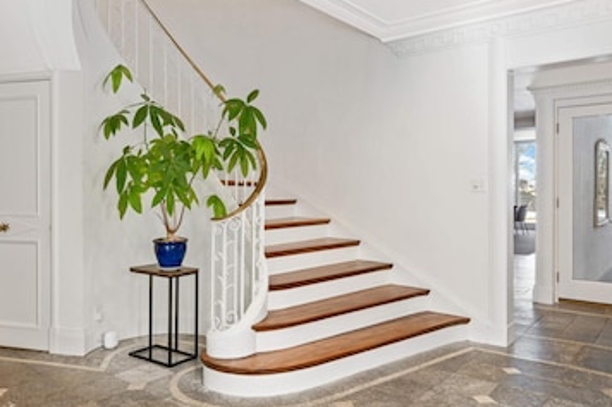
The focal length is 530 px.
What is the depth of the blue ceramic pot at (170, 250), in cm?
384.6
